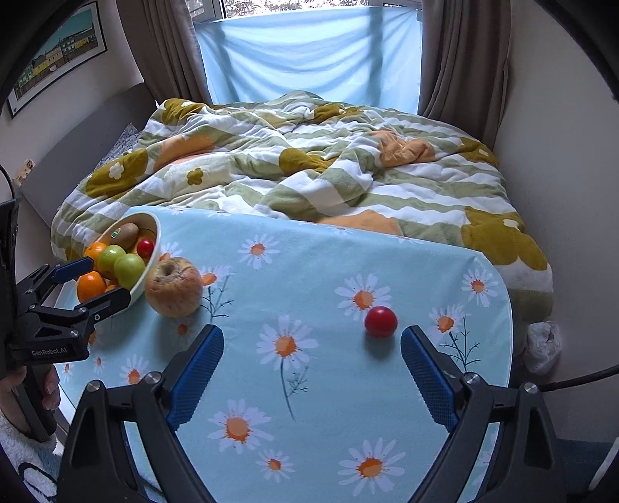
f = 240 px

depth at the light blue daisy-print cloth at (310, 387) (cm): 20.9
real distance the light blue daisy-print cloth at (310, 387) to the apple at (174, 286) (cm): 16.9
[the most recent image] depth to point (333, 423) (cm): 18.6
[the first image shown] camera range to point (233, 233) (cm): 32.6
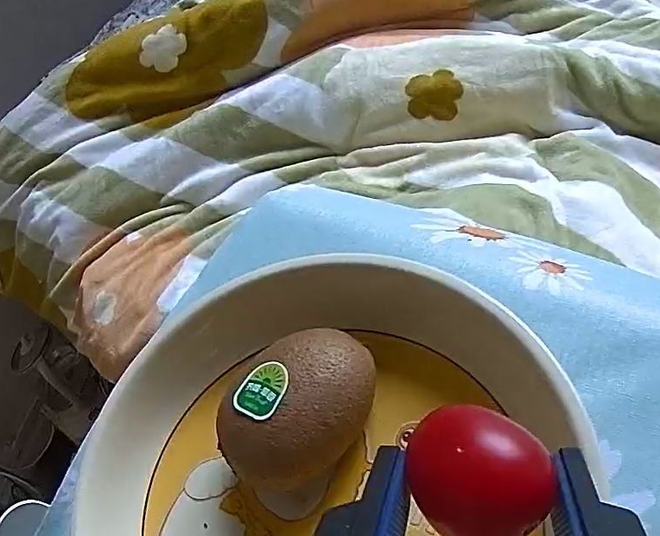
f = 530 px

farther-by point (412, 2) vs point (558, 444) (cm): 51.7
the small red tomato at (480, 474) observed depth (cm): 9.6
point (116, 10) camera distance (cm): 105.8
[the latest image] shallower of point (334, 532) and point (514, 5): point (334, 532)
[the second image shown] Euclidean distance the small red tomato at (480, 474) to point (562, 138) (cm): 47.6
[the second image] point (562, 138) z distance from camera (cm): 49.1
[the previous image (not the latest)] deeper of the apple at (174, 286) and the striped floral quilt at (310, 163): striped floral quilt
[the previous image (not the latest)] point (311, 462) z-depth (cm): 16.5
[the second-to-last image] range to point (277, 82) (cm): 112.3
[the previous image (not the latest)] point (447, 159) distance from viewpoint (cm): 66.8
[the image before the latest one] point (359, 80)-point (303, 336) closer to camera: point (303, 336)
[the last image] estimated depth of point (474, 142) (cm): 53.7
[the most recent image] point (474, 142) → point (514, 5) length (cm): 27.4
